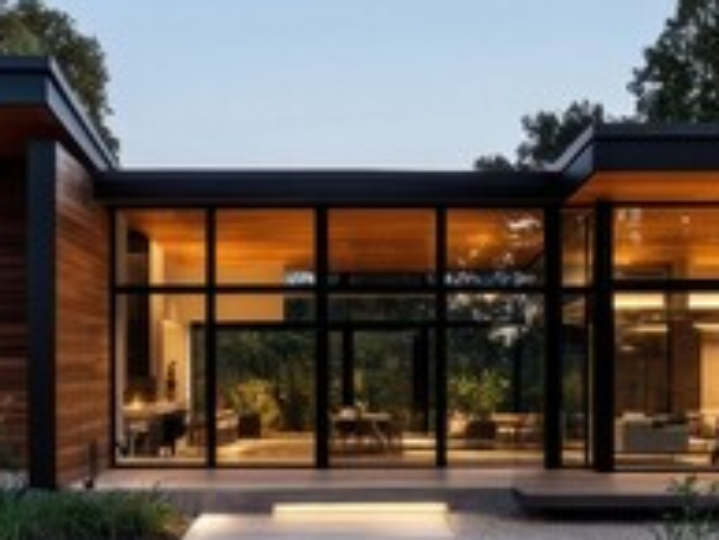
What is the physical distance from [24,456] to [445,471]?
14.6 feet

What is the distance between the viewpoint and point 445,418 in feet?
48.5

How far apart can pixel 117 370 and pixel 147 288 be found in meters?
0.99

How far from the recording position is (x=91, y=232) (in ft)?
46.1

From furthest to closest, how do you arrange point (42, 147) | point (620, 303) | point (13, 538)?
point (620, 303) → point (42, 147) → point (13, 538)

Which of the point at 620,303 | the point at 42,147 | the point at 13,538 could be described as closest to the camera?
the point at 13,538

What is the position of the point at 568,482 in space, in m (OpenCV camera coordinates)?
(2.05, 2.09, 12.88)

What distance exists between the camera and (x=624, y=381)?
1439 centimetres

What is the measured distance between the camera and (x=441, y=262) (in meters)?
15.0

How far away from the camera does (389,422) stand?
48.6ft

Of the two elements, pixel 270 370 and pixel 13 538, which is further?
pixel 270 370

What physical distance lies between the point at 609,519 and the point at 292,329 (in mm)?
4551

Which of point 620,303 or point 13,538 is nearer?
point 13,538

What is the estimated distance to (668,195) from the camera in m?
14.1

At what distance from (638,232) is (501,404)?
8.08 ft

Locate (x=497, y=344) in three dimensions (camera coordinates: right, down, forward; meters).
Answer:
(1.57, 0.85, 14.91)

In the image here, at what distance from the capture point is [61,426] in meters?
12.0

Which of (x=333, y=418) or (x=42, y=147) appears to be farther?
(x=333, y=418)

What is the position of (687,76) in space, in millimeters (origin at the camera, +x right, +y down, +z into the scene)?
(6370, -3756, 25593)

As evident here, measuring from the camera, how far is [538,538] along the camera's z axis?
1065cm

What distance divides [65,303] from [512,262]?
5280 mm

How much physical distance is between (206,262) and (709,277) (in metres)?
5.61

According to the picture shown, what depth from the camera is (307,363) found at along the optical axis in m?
14.9
